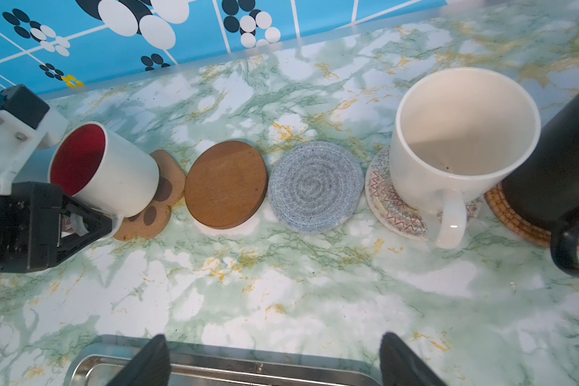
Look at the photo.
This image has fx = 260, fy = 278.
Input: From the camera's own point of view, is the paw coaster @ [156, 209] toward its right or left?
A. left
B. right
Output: A
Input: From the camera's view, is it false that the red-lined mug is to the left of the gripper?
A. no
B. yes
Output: A
